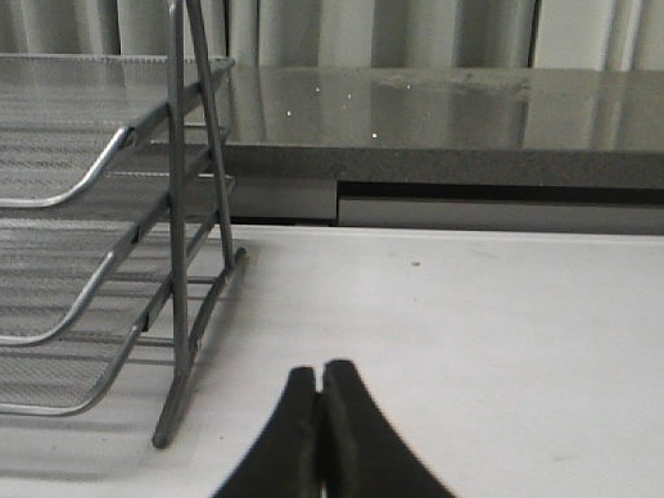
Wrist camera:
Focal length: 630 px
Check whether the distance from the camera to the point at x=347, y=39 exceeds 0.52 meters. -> Yes.
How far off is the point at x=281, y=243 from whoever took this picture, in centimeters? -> 67 centimeters.
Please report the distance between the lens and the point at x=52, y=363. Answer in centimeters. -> 45 centimeters.
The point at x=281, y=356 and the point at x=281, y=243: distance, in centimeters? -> 21 centimeters.
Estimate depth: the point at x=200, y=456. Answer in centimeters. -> 38 centimeters.
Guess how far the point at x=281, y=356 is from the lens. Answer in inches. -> 19 inches.
